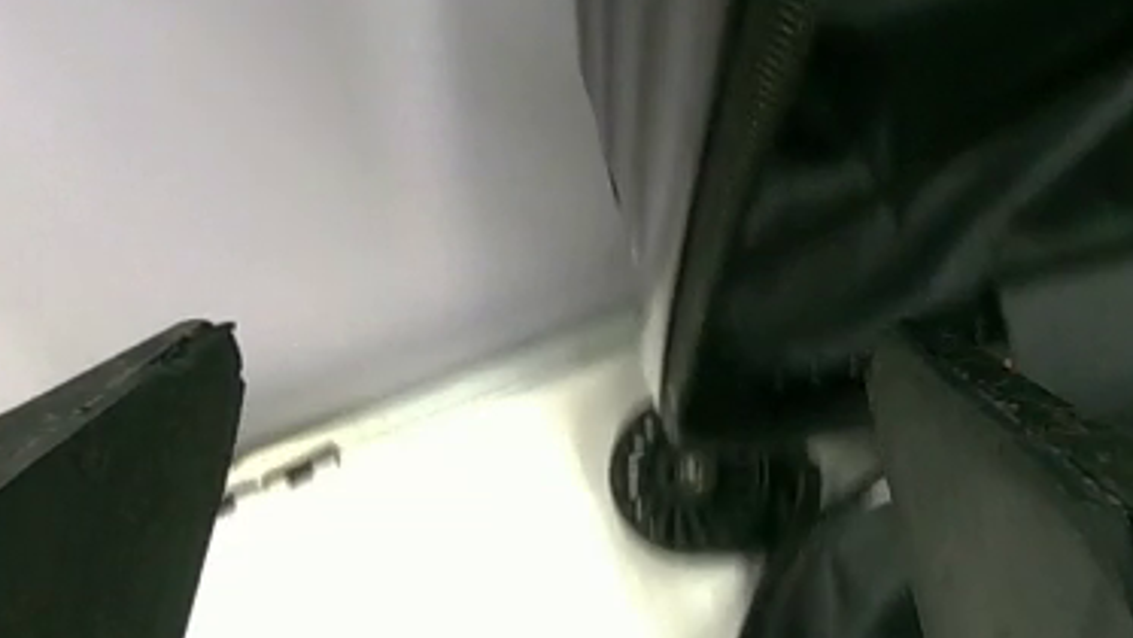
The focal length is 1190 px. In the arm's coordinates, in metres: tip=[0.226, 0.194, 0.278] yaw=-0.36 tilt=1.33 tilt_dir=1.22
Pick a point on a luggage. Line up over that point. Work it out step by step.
Luggage: at (958, 31)
Where the gripper would land: (623, 616)
Offset right in the image ≈ 0.093 m
Offset up in the image ≈ 0.125 m
Image right, in the arm's axes = (cos(yaw), sin(yaw)) = (cos(-0.36), sin(-0.36)) = (0.936, -0.352)
Image up, in the arm's axes = (-sin(yaw), cos(yaw)) = (0.352, 0.936)
Move = offset right × image right + offset up × image up = 0.093 × (0.936, -0.352) + 0.125 × (0.352, 0.936) = (0.131, 0.084) m
Goal = tip + move = (0.226, 0.194) + (0.131, 0.084) = (0.357, 0.278) m
Distance to move = √(0.131² + 0.084²) = 0.156 m
Lined up before moving (within 0.02 m)? 0.156 ≥ 0.02, so no
